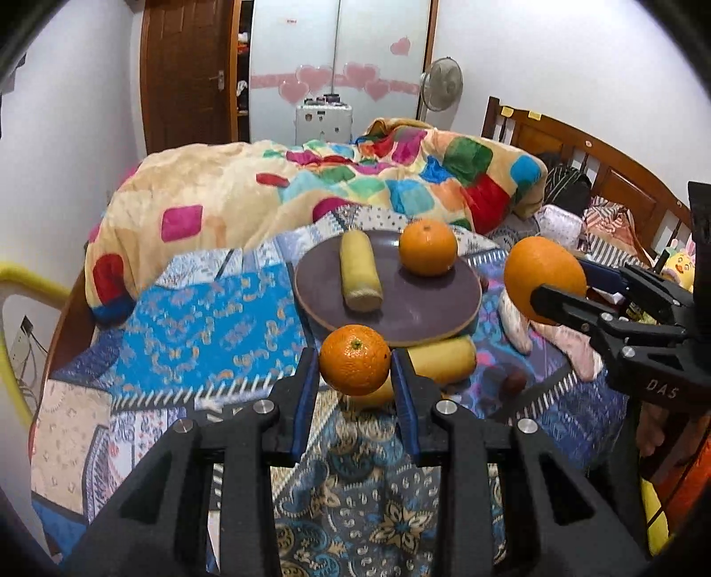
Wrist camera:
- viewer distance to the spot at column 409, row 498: 13.4 cm
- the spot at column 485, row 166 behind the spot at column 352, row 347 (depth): 53.1 cm
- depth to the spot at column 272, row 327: 24.5 cm
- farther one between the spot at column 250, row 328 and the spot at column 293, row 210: the spot at column 293, row 210
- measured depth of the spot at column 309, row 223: 47.0 cm
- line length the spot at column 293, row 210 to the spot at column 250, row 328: 29.0 cm
